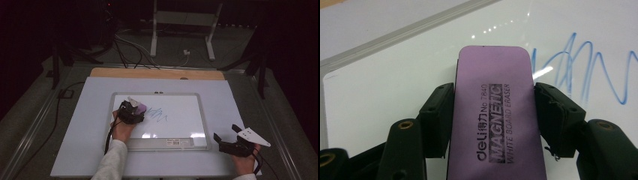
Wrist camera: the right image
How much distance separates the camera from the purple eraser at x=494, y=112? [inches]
Roughly 3.4 inches from the viewpoint.
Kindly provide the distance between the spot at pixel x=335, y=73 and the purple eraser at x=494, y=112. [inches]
About 6.6 inches apart.
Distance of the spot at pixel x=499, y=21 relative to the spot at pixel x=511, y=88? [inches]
roughly 4.2 inches
